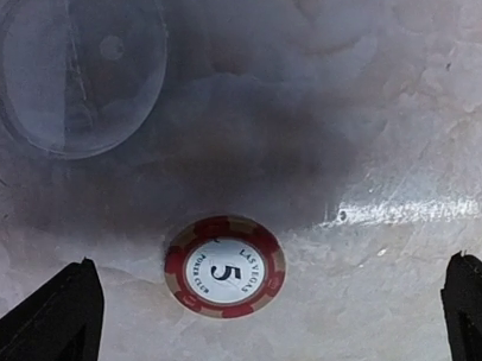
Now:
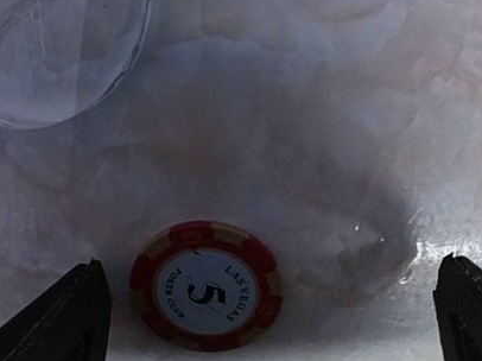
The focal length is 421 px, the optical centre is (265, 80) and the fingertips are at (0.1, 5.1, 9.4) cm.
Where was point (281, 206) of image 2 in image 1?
[281, 201]
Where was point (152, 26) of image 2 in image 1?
[170, 66]
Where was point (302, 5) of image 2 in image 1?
[291, 42]
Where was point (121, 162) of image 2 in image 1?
[153, 175]
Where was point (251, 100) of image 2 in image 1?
[253, 122]
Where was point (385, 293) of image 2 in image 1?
[366, 264]
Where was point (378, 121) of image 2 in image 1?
[354, 132]
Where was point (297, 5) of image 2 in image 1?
[288, 42]
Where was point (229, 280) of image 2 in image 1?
[243, 260]
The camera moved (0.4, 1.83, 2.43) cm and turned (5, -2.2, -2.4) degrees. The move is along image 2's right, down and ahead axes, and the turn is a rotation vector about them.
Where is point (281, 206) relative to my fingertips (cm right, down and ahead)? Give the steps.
Same point in image 1: (281, 201)
Lens distortion: small
Without the rotation = (281, 201) rotated by (-5, 2.2, 2.4) degrees = (292, 243)
Shift in y = 243 - 206 = 37 px
Pixels from centre = 243 - 80 = 163 px
Depth = (focal length * move down - pixels from centre * move ahead) / shift = (421 * 1.83 - 163 * 2.43) / 37 = (770.43 - 396.09) / 37 = 374.34 / 37 = 10.1 cm
Right of the camera = (x - centre x) * depth / focal length = (281 - 265) * 10.1 / 421 = 0.4 cm
Down from the camera = (y - centre y) * depth / focal length = (206 - 80) * 10.1 / 421 = 3.0 cm
From the fingertips = (right, down, depth) - fingertips = (0.4, 3.0, 10.1) - (0.1, 5.1, 9.4) = (0.3, -2.1, 0.7) cm
Would closing now pinch that exact spot? maybe
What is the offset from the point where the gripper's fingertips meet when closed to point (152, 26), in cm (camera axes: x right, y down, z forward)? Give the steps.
Same point in image 1: (170, 66)
Lens distortion: small
Without the rotation = (170, 66) rotated by (-5, 2.2, 2.4) degrees = (187, 99)
Shift in y = 99 - 26 = 73 px
Pixels from centre = 99 - 80 = 19 px
Depth = (focal length * move down - pixels from centre * move ahead) / shift = (421 * 1.83 - 19 * 2.43) / 73 = (770.43 - 46.17) / 73 = 724.26 / 73 = 9.9 cm
Right of the camera = (x - centre x) * depth / focal length = (152 - 265) * 9.9 / 421 = -2.7 cm
Down from the camera = (y - centre y) * depth / focal length = (26 - 80) * 9.9 / 421 = -1.3 cm
From the fingertips = (right, down, depth) - fingertips = (-2.7, -1.3, 9.9) - (0.1, 5.1, 9.4) = (-2.8, -6.4, 0.5) cm
Would closing now pinch that exact spot? no
